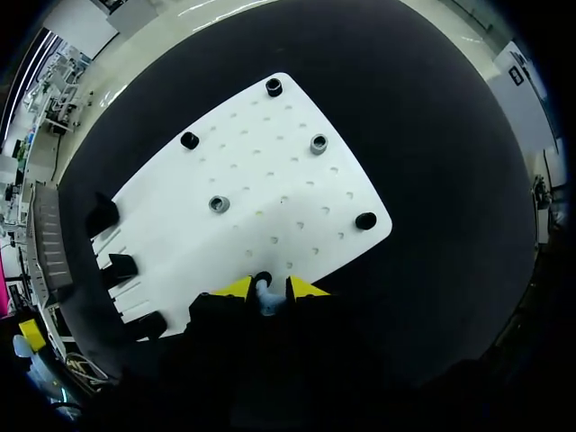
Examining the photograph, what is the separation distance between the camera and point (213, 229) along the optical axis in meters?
0.14

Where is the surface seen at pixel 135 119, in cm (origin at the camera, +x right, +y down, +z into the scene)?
(-17.1, -10.9, 16.3)

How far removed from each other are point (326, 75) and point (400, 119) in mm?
77

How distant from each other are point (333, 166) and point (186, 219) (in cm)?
11.8

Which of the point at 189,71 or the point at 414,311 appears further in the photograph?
the point at 189,71

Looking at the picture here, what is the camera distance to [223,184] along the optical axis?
0.14 metres

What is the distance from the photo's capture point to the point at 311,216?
5.01 inches

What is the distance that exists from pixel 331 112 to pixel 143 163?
0.18m

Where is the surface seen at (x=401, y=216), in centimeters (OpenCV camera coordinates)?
(9.4, 0.5, 12.1)

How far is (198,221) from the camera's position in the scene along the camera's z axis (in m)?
0.14

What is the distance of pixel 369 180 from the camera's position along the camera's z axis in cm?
12.6

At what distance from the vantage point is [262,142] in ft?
0.44

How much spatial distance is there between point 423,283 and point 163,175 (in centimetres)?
24.1

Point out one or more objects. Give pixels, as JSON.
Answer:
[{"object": "earbud", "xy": [264, 292]}]

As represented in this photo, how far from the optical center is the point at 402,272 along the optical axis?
0.12 m

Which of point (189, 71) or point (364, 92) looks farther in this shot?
point (189, 71)

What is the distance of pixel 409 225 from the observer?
120mm

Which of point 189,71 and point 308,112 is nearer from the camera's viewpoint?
point 308,112
